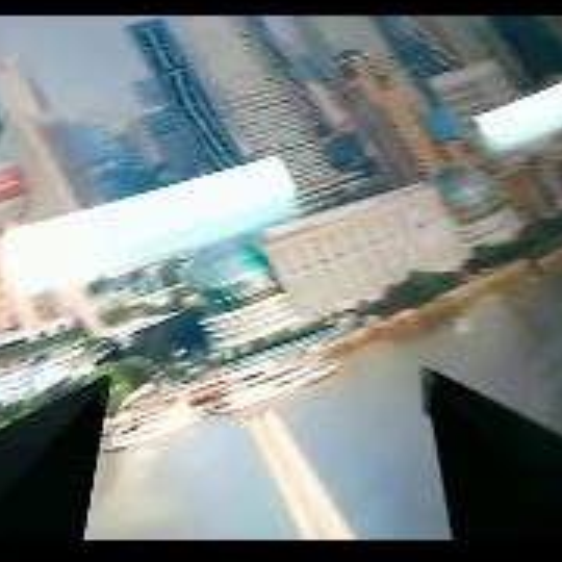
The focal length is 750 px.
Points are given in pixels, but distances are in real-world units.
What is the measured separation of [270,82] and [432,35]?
173 mm

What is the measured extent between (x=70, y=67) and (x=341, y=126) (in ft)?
0.735

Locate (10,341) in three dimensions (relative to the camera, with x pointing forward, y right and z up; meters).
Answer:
(0.492, -0.180, -0.041)

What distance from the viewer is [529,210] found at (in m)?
0.663

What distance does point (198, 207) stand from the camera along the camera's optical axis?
0.569 metres

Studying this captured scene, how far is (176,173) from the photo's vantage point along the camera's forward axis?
569mm

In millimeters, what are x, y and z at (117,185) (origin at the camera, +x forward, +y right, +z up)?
(551, -121, 71)

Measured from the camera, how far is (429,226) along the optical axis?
24.78 inches

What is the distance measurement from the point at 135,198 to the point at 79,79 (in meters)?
0.105

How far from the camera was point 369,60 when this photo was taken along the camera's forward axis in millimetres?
663

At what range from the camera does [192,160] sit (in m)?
0.578

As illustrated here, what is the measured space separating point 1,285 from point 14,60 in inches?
6.97

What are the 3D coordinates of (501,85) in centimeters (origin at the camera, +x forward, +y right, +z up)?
(70.7, 20.3, 18.1)

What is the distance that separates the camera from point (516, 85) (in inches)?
27.99

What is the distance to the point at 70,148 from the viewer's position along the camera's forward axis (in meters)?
0.551

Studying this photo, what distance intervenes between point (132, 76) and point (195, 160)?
0.084m

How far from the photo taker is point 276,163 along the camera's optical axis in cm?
60.2

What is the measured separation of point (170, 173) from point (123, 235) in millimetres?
62

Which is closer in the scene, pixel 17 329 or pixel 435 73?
pixel 17 329
